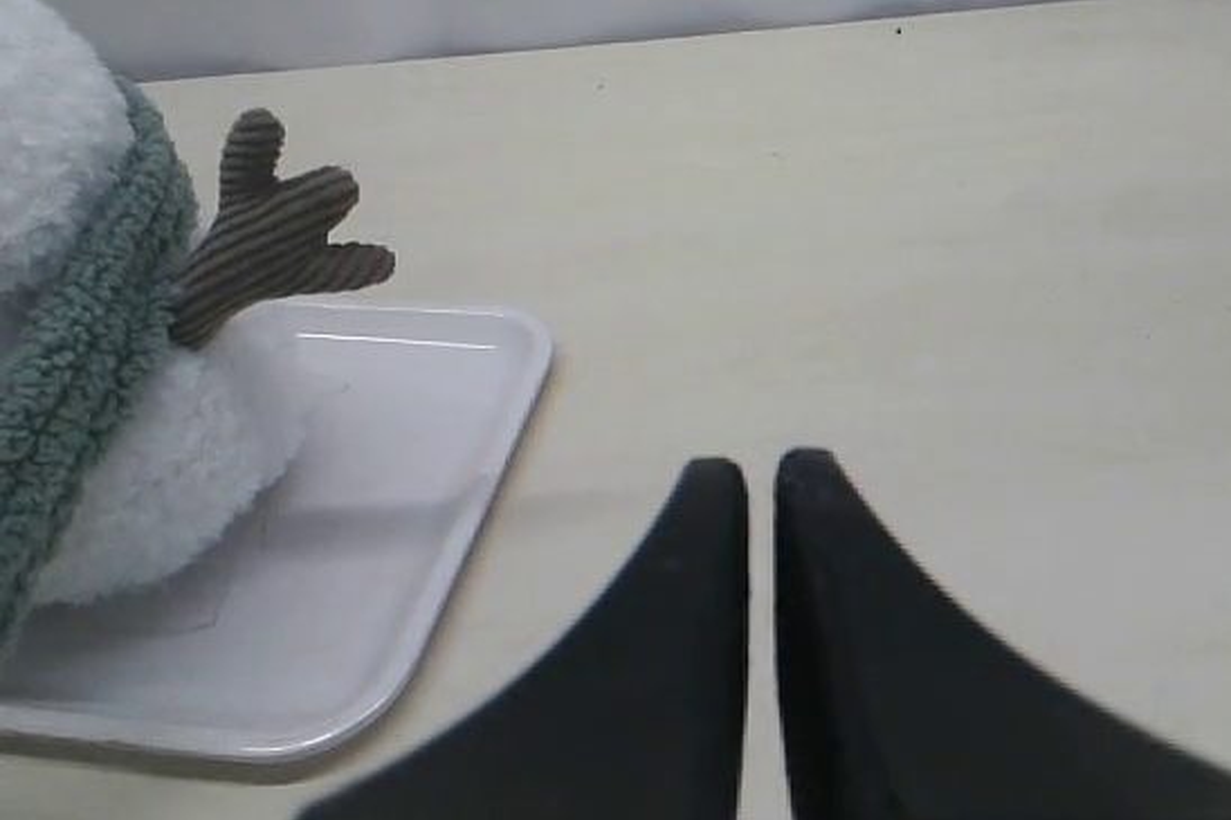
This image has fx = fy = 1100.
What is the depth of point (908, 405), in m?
0.401
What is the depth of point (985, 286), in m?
0.458
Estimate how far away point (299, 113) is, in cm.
63.2
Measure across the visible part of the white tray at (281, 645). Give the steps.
Physical span ≈ 20.1 cm
Edge pixels: (139, 748), (501, 310)
Span in the image = √((501 − 139)² + (748 − 310)²) = 568 px
